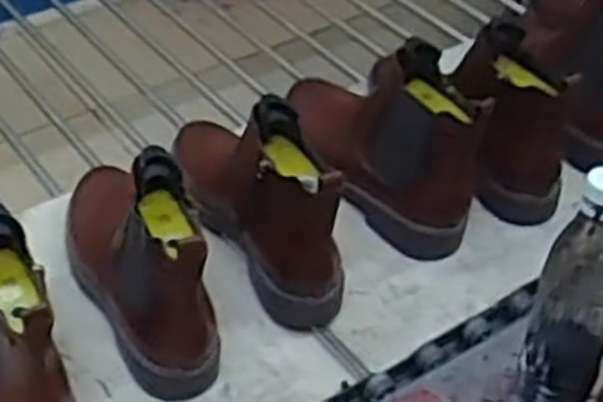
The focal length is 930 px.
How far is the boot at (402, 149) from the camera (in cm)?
92.1
